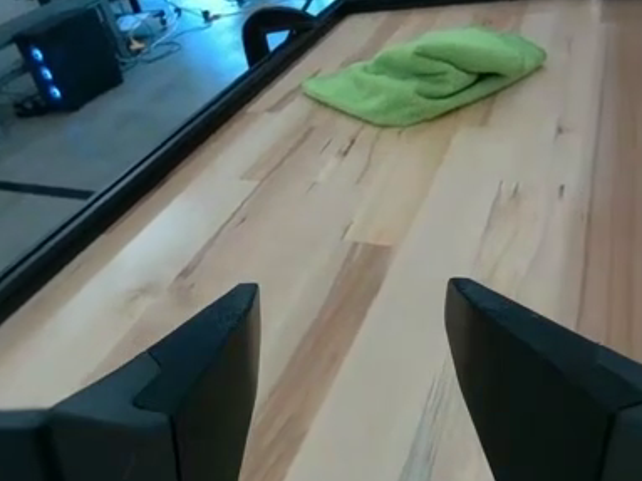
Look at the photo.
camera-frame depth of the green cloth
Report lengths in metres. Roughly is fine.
0.44
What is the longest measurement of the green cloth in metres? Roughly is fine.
0.17
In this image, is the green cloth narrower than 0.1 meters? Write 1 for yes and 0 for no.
1
